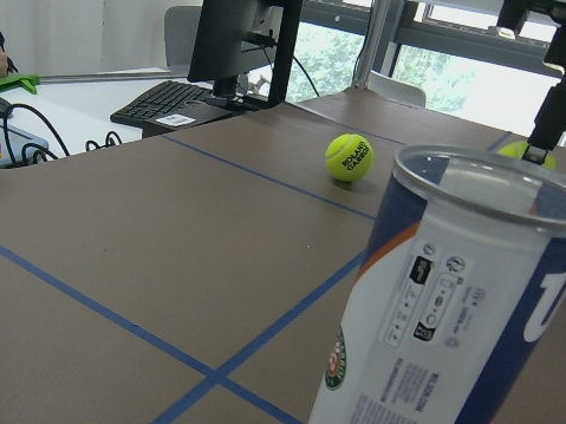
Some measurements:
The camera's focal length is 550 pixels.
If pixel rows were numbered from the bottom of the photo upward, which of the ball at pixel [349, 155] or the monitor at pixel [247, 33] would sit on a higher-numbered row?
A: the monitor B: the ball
A

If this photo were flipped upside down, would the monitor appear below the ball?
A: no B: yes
B

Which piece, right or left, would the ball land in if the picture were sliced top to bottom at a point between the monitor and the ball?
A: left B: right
B

